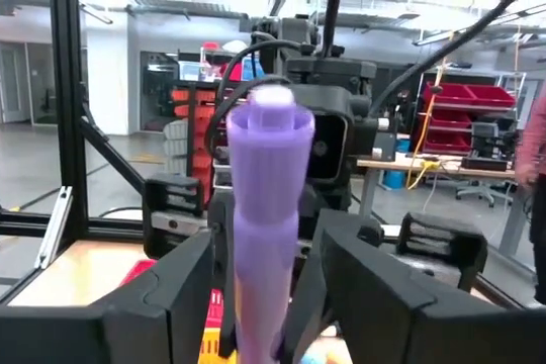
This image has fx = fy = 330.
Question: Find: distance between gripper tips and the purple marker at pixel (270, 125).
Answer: Close to 51 mm.

